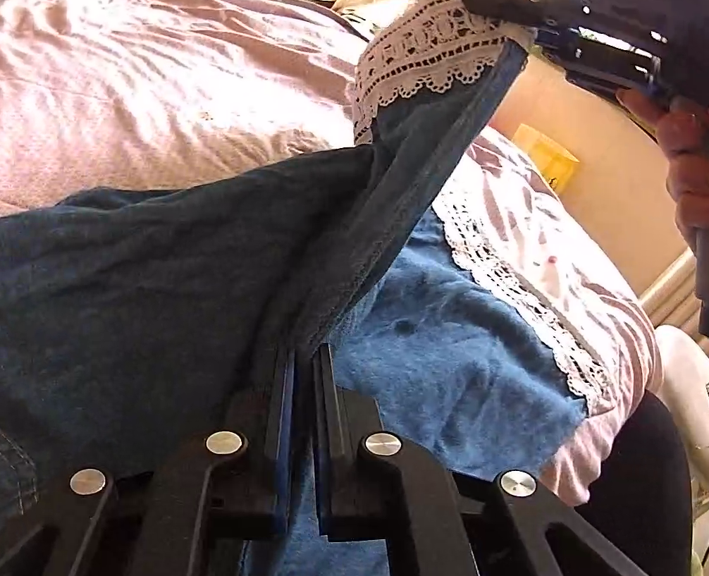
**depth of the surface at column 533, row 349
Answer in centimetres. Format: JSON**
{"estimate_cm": 24.7}

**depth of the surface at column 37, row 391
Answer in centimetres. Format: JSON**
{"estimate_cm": 9.7}

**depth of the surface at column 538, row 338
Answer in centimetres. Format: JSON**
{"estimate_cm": 25.6}

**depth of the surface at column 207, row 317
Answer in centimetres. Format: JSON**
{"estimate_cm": 14.1}

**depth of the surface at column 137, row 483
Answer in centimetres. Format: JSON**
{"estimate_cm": 7.0}

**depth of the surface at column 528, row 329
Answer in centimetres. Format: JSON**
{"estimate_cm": 25.4}

